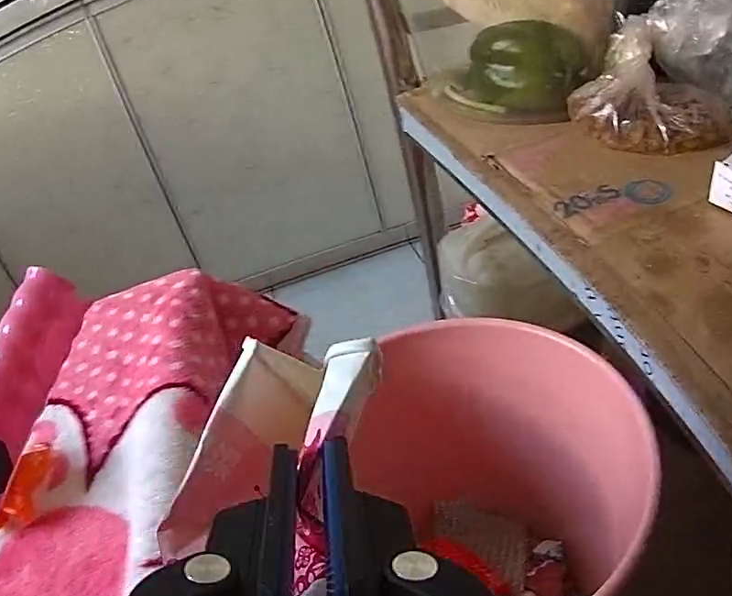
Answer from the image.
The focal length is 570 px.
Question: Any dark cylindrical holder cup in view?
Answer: No.

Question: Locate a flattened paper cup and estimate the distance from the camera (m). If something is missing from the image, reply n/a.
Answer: (x=255, y=433), 0.133 m

